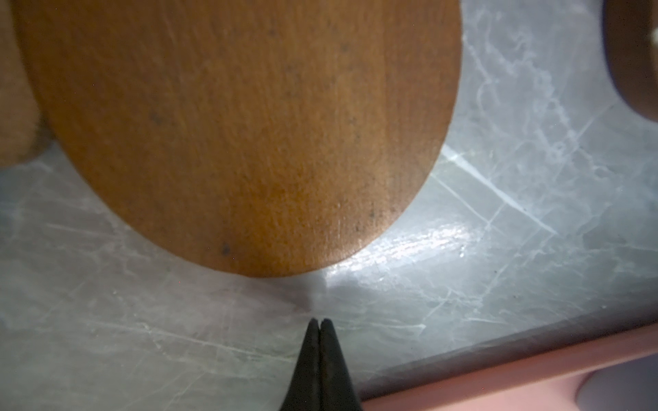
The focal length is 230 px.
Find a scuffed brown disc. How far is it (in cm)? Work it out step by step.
Position in the image: (250, 124)
Edges: (58, 138), (443, 138)
Span in the image = 443 − 58 = 385 px
True span ≈ 10.7 cm
Depth = focal length × true span / span in the image = 230 × 10.7 / 385 = 6.4 cm
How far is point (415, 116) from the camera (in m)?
0.067
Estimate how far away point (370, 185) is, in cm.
7.5
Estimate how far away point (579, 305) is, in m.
0.119
